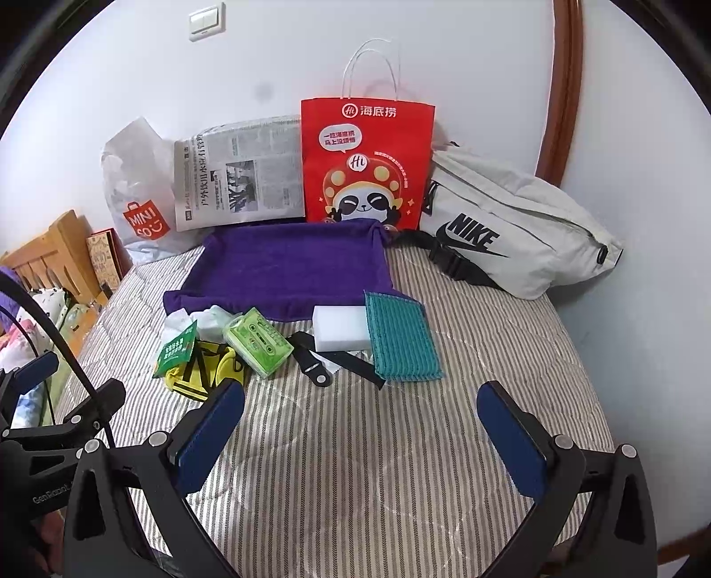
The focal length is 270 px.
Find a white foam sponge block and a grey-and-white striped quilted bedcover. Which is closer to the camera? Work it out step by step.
White foam sponge block: pixel (339, 326), depth ≈ 33.1 cm
Grey-and-white striped quilted bedcover: pixel (349, 478), depth ≈ 23.6 cm
Compare the depths: 23.6 < 33.1
Closer to the camera: grey-and-white striped quilted bedcover
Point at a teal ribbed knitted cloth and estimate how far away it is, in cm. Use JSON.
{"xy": [401, 340], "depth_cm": 32.3}
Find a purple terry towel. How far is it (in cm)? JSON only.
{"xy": [280, 270], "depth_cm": 45.8}
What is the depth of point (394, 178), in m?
0.459
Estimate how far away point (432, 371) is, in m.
0.318
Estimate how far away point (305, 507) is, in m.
0.210
